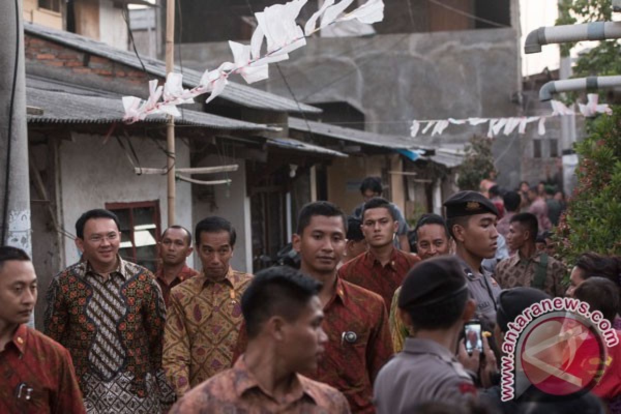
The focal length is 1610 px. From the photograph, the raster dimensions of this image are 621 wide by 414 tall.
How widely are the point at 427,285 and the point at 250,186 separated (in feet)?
67.0

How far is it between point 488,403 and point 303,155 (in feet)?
72.5

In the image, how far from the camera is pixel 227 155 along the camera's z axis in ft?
79.8

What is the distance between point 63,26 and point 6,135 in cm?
2429

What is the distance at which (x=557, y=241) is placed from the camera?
50.3 feet

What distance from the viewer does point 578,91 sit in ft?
47.1

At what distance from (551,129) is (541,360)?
180 ft

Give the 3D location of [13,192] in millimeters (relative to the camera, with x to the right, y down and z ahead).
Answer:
(-2036, -98, 11066)

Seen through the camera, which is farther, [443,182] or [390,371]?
[443,182]

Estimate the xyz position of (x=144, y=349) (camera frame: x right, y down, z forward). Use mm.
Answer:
(-1140, 977, 11089)

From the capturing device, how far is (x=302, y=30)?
15.8 meters

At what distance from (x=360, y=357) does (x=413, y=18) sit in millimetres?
46306

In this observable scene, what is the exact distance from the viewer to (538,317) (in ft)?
22.6

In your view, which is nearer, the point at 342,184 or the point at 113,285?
the point at 113,285

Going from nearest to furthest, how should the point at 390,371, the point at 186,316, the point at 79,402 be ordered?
the point at 390,371 < the point at 79,402 < the point at 186,316

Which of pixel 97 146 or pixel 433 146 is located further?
pixel 433 146

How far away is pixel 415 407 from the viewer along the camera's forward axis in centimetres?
497

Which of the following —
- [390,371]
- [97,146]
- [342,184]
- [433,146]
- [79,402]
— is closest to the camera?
[390,371]

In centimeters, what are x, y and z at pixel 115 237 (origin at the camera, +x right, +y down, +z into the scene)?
(-133, 21, 1099)

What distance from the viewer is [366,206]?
13.1 metres

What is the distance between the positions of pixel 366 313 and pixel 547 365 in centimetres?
194

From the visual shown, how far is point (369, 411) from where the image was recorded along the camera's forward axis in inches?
333

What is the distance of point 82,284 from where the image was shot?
1093 cm
